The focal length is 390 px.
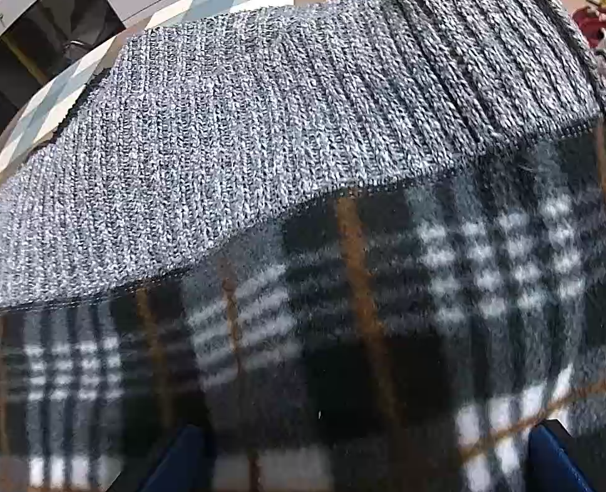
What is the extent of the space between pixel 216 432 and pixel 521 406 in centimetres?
9.0

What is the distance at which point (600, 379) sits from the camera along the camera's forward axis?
86 mm

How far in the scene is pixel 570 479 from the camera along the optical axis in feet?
0.20

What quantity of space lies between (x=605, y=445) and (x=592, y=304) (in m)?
0.04

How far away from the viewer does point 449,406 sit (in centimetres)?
8.7

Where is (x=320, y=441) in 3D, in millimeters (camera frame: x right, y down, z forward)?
(3, 52, 95)

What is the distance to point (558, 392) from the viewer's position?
0.09 metres

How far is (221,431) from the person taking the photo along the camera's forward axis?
10.6 cm

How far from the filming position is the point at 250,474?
9.9 centimetres

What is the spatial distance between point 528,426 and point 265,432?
76mm

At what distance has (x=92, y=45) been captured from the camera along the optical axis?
1255mm

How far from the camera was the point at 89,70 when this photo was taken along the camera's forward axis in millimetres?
426

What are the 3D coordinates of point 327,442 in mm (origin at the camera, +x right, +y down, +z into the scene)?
(5, 52, 94)

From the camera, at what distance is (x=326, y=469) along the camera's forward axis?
0.09m

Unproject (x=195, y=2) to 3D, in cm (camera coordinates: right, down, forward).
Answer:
(-14.6, -30.8, 40.3)
